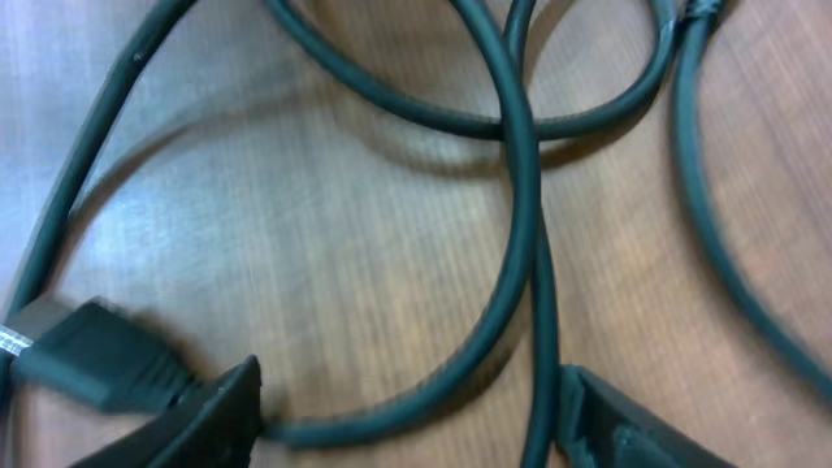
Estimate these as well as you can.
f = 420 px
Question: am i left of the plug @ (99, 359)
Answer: No

